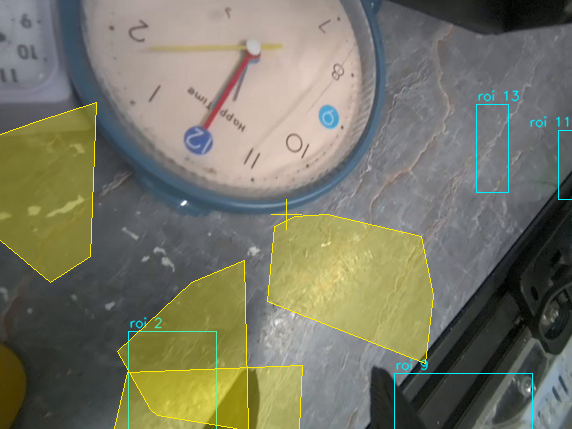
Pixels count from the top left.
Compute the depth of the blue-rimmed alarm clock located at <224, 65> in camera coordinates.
0.122 m
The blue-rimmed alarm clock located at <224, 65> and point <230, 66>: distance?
0.002 m
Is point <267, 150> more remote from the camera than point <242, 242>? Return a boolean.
False
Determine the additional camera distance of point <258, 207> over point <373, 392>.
0.027 m
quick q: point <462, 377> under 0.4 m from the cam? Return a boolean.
True
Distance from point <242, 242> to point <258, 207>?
0.039 m
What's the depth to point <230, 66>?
0.123 m
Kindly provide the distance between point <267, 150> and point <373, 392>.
0.090 m
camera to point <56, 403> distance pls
0.126 m
